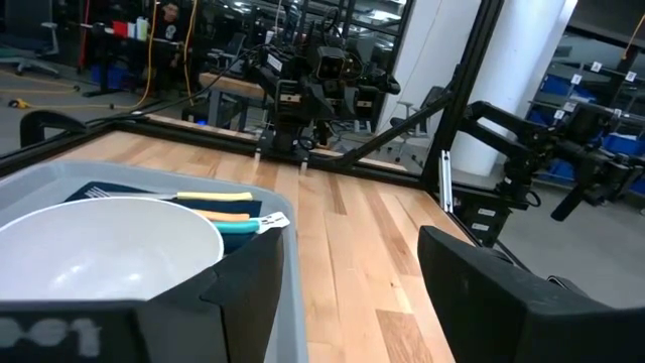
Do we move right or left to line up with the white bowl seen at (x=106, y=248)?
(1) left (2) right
(1)
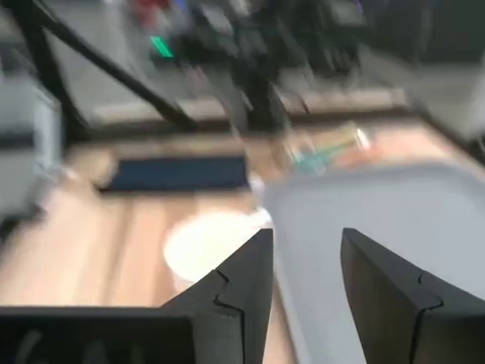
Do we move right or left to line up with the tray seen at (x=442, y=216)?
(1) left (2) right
(2)
